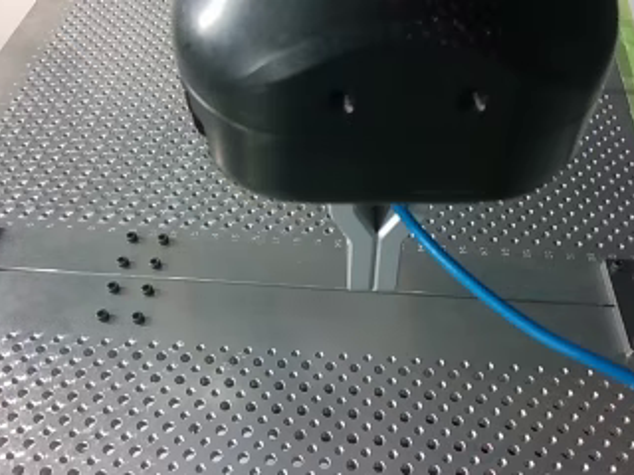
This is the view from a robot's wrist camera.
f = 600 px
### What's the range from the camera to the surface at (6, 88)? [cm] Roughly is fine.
It's about 74 centimeters away.

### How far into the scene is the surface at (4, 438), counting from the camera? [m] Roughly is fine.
Approximately 0.45 meters.

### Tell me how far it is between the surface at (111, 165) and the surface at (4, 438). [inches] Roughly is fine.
About 12 inches apart.

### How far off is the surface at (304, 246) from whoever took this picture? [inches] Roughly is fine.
Close to 23 inches.

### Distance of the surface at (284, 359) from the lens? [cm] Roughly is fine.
I'd say 49 centimeters.

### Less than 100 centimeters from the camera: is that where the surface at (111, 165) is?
yes

